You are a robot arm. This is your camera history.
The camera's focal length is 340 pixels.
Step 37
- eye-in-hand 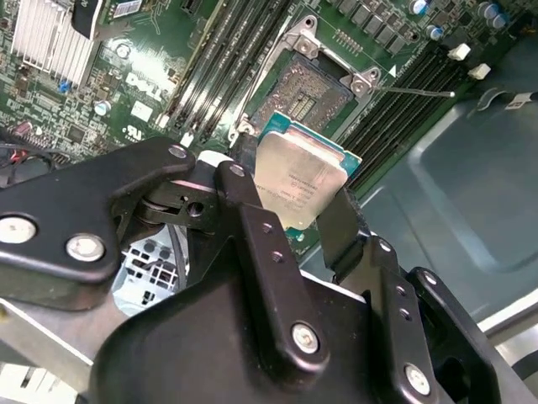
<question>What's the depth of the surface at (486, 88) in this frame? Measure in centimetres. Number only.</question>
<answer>22</answer>
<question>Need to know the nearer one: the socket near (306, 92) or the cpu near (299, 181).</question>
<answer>cpu</answer>
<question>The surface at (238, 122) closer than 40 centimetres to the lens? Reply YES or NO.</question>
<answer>YES</answer>
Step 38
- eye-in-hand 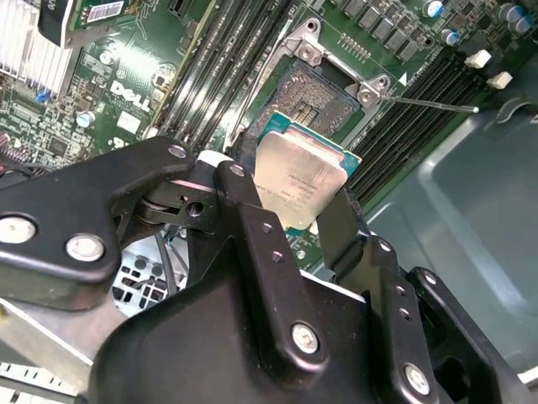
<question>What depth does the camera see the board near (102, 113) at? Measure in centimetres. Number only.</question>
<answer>22</answer>
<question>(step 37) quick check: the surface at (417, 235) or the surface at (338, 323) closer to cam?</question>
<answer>surface at (338, 323)</answer>
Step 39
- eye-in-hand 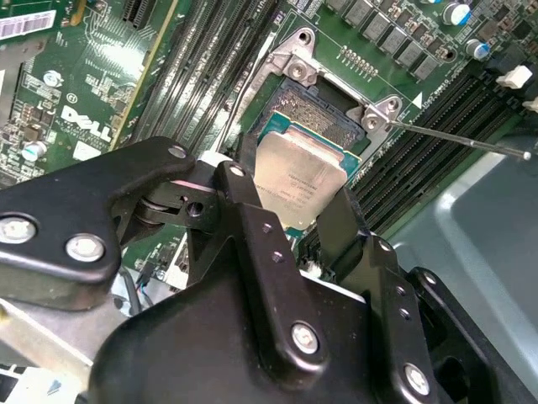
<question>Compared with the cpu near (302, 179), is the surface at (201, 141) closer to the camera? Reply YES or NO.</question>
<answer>NO</answer>
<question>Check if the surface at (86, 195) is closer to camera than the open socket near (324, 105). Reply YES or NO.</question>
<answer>YES</answer>
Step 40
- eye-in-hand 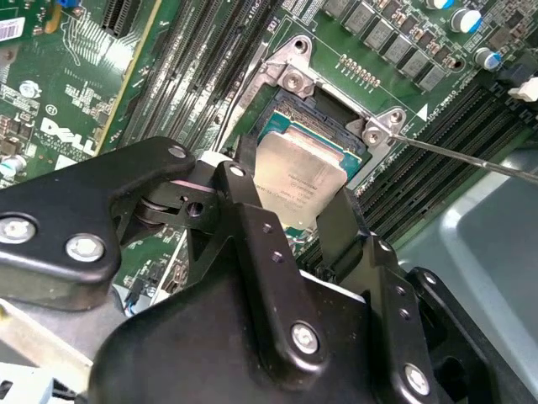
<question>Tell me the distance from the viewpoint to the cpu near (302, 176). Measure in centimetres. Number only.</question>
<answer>15</answer>
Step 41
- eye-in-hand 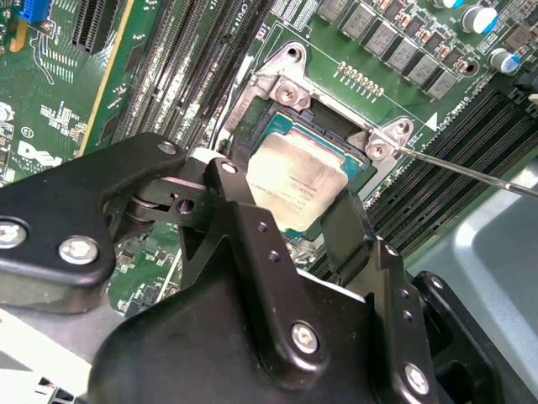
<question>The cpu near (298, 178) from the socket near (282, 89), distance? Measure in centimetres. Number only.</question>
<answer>4</answer>
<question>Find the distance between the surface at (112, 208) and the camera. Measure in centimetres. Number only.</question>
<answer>8</answer>
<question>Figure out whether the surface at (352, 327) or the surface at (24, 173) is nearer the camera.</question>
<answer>surface at (352, 327)</answer>
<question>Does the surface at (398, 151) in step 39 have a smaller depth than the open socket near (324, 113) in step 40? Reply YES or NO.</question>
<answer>NO</answer>
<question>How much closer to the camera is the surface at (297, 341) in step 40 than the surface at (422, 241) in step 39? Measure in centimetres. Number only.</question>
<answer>14</answer>
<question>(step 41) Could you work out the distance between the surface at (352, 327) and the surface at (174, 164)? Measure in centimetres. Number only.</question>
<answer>7</answer>
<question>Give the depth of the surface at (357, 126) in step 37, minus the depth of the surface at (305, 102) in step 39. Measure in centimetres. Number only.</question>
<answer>8</answer>
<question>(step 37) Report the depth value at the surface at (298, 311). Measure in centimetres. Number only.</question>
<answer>7</answer>
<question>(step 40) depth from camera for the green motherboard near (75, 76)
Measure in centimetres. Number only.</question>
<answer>15</answer>
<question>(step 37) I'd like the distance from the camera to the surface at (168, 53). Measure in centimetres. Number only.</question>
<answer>22</answer>
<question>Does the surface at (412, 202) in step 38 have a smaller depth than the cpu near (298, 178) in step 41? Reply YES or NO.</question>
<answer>NO</answer>
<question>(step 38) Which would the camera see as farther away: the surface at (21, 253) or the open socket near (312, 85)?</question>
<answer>open socket near (312, 85)</answer>
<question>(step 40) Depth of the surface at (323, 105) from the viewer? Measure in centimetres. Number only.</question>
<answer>15</answer>
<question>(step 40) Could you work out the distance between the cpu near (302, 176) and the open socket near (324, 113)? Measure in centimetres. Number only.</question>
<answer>3</answer>
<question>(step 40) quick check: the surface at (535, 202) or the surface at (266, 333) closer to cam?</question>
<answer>surface at (266, 333)</answer>
